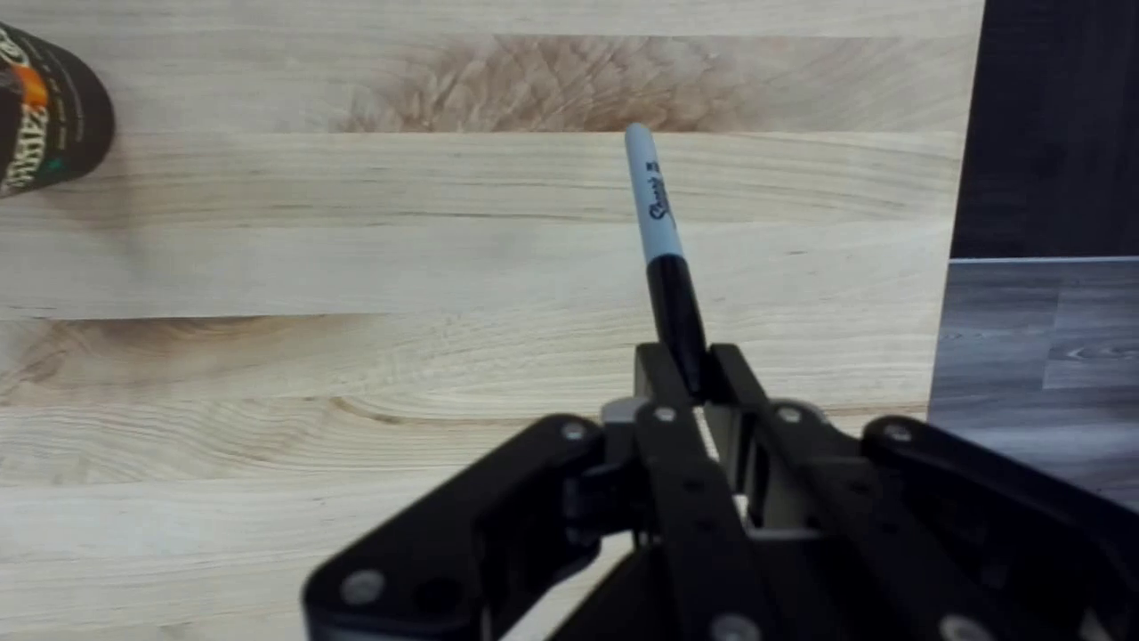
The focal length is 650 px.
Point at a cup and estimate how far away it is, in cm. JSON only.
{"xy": [67, 125], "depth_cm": 25.6}
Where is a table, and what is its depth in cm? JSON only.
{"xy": [293, 266], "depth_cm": 31.1}
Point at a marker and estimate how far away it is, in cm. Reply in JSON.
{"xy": [658, 210], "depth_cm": 19.5}
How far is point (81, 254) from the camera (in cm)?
30.2
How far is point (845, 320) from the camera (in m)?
0.340
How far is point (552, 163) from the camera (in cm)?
30.9
